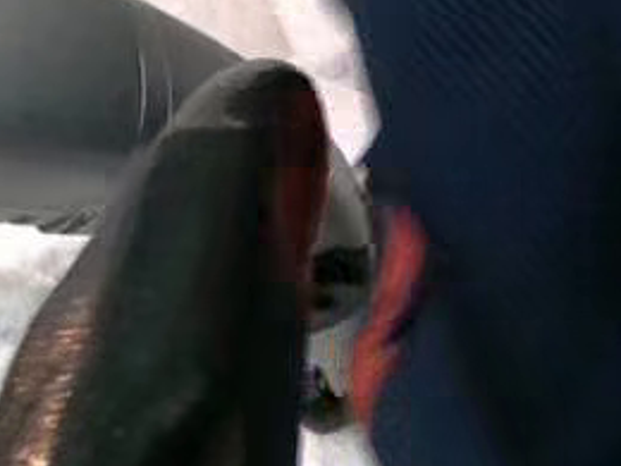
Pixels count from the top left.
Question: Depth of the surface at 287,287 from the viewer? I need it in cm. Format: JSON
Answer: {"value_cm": 7.5}

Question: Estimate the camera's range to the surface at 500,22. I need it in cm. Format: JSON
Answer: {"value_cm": 7.8}

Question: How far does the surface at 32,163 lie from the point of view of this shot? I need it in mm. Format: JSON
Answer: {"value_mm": 299}

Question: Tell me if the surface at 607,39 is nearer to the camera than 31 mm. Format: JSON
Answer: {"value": false}

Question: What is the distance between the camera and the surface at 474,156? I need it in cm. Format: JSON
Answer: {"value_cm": 8.6}

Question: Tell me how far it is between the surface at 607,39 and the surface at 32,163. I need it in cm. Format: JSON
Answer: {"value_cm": 24.6}

